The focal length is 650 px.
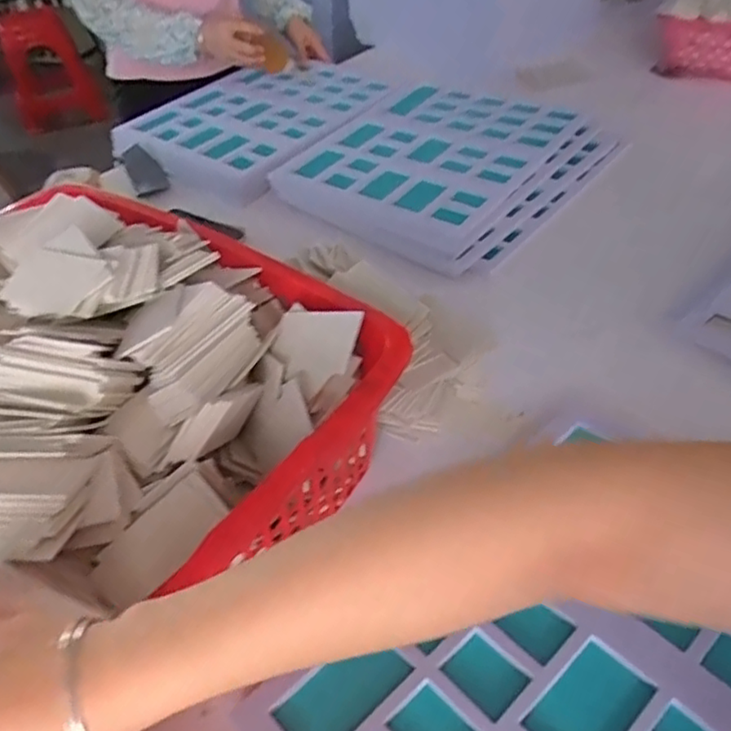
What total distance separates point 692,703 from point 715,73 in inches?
43.50

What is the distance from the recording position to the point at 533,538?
0.879ft

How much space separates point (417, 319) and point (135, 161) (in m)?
0.726

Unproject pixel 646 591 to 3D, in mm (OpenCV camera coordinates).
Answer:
(111, 89, 257)

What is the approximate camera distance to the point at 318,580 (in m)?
0.291

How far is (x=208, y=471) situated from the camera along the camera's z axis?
0.480 metres

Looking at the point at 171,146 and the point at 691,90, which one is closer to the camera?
the point at 171,146

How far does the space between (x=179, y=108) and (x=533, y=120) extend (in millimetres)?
652

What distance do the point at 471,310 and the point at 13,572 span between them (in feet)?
2.056

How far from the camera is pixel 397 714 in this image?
0.467 metres

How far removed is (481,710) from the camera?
46.4 centimetres

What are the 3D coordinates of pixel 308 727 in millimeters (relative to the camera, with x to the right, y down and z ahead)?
(-41, 259, 467)

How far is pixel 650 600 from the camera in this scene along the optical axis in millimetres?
258

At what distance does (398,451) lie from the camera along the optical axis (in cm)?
69.6

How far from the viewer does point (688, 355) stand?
0.702 m

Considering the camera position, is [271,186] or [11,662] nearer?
[11,662]

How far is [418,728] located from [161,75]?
1.204m

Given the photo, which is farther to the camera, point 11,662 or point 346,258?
point 346,258

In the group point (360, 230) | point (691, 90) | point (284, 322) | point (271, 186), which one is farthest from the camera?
point (691, 90)

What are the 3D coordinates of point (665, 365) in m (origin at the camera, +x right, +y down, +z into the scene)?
(0.334, 0.000, 0.726)

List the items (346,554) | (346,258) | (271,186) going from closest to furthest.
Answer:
(346,554), (346,258), (271,186)

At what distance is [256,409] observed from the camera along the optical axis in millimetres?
561

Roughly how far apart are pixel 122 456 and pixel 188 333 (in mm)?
111
